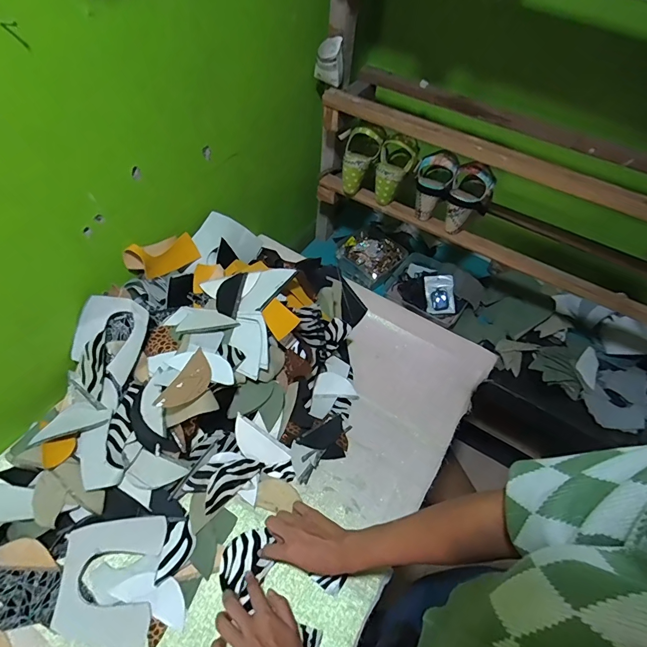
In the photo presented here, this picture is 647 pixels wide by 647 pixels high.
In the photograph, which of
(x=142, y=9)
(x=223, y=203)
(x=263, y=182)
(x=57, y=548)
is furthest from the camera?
(x=263, y=182)

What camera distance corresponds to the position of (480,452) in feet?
4.758

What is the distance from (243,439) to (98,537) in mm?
233

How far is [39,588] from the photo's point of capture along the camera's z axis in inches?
20.94

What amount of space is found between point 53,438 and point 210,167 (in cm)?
52.0

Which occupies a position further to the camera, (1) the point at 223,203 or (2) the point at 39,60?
(1) the point at 223,203

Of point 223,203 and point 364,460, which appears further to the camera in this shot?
point 223,203

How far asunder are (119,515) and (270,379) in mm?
291

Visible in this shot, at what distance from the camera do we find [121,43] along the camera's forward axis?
488 millimetres

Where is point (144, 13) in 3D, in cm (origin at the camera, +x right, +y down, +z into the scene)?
(-22.2, -38.4, 49.3)

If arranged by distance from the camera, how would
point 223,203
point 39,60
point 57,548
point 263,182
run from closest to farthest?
point 39,60 < point 57,548 < point 223,203 < point 263,182

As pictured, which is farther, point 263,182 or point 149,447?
point 263,182

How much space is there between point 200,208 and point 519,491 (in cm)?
69.0

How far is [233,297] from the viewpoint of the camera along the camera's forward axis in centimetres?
69.7

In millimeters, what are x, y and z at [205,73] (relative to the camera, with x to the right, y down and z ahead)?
(-186, -393, 626)

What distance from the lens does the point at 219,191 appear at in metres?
0.778

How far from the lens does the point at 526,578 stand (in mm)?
253

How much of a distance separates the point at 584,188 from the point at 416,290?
42.4 centimetres

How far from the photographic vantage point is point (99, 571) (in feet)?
1.808

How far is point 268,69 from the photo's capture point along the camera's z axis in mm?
742

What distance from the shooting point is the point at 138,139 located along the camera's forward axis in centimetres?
57.6

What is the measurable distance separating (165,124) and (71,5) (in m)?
0.194

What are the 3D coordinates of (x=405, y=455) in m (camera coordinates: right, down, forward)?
(0.143, 0.231, 0.694)
